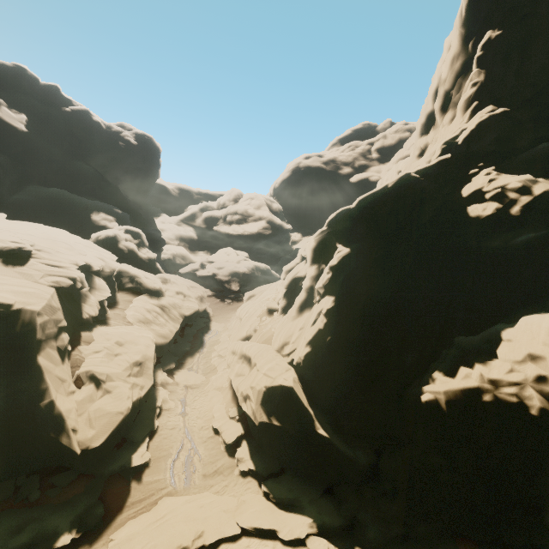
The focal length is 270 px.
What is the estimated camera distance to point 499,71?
1923 cm

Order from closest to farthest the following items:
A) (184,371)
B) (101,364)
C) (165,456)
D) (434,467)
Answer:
(434,467) → (165,456) → (101,364) → (184,371)

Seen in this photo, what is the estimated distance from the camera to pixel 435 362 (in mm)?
13547

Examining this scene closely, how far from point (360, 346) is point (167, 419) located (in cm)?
1475

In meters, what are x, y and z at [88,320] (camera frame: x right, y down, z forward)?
(-14.11, 3.49, 20.86)

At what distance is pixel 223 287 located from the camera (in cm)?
5006

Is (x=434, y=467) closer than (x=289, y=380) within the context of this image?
Yes

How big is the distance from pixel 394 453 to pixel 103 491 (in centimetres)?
1505

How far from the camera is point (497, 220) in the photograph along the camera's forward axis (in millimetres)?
14805

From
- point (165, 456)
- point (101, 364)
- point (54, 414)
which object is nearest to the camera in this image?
point (54, 414)

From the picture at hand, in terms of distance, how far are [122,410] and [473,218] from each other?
913 inches

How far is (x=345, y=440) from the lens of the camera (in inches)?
629

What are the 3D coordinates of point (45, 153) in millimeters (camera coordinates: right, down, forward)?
(-39106, -20540, 46781)

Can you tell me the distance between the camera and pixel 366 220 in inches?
719

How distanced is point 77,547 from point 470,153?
100ft

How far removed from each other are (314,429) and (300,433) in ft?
3.03

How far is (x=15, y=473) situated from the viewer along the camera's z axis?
40.2 feet

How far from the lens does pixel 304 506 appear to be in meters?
14.8

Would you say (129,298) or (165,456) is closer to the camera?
(165,456)

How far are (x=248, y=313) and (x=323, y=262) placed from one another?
1364cm

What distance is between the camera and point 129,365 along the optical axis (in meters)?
19.5

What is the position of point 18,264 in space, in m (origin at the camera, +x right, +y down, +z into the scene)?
(-17.26, -0.66, 18.50)

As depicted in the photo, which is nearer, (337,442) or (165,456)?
(337,442)
